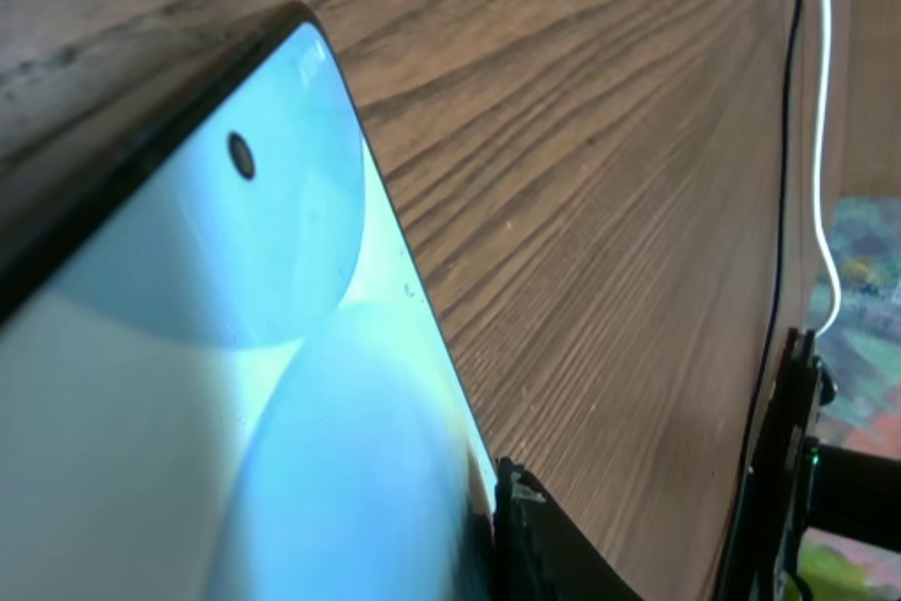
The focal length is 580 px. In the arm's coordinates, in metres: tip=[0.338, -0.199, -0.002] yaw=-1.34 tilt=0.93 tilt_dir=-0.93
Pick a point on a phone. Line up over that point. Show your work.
Phone: pixel (193, 442)
Going straight down, the gripper lands at: (439, 493)
Offset right in the picture: about -0.042 m
Offset up in the picture: about 0.021 m
Picture right, in the arm's axes = (cos(yaw), sin(yaw)) = (cos(-1.34), sin(-1.34)) = (0.229, -0.973)
Picture up, in the arm's axes = (-sin(yaw), cos(yaw)) = (0.973, 0.229)
Move = offset right * picture right + offset up * picture up = -0.042 * (0.229, -0.973) + 0.021 * (0.973, 0.229) = (0.011, 0.046) m
New position = tip + move = (0.338, -0.199) + (0.011, 0.046) = (0.349, -0.153) m
Length of the move = sqrt(0.011^2 + 0.046^2) = 0.047 m
Lined up before moving (within 0.02 m)? 0.047 >= 0.02, so no
